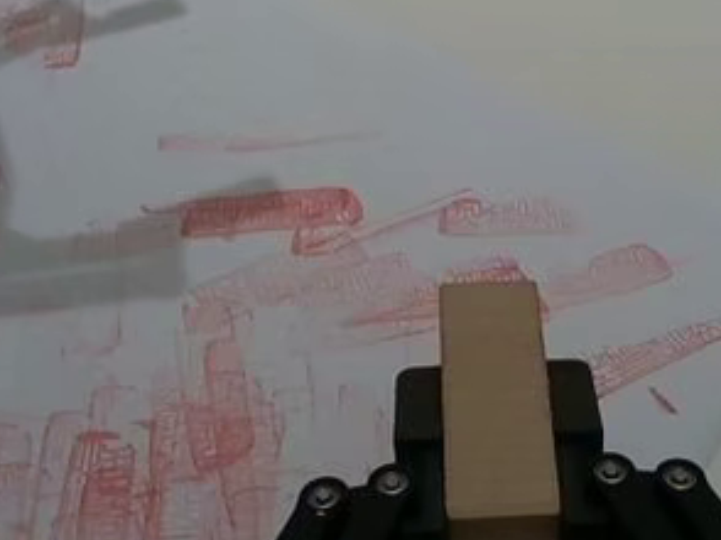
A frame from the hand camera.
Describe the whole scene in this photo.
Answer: A black gripper at the bottom of the view has a tan rectangular block between its jaws. Below it is a pale surface covered with red smears and marks, some streaked sideways and some running up and down. Grey shadows fall across the left side.
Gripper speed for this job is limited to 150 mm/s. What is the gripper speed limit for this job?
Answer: 150 mm/s
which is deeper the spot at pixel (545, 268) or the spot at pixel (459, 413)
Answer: The spot at pixel (545, 268)
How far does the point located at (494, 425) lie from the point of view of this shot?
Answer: 15 cm
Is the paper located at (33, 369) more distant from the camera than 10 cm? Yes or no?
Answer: Yes
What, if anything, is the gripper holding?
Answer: It is holding a tan rectangular block.
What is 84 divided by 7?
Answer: It is 12.
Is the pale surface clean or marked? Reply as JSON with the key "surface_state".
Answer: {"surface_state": "marked"}
